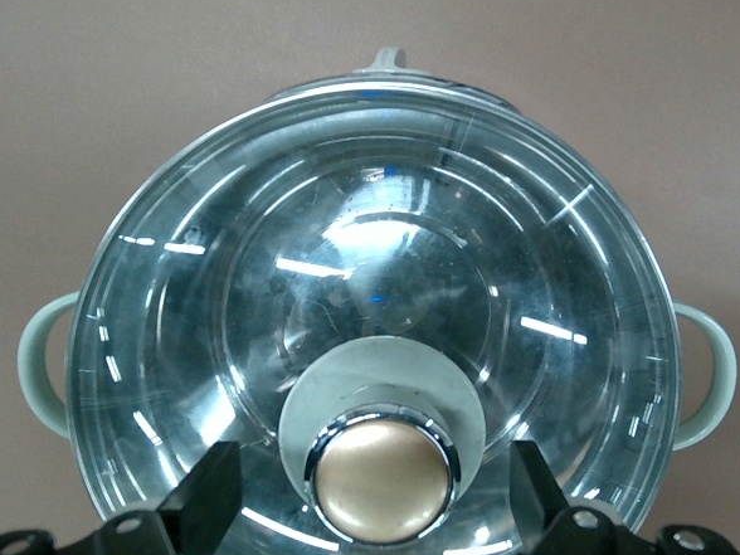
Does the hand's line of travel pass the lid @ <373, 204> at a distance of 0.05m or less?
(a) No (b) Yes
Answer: a
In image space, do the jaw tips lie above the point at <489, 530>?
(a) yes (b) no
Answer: a
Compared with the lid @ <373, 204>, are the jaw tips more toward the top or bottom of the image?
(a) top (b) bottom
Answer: b
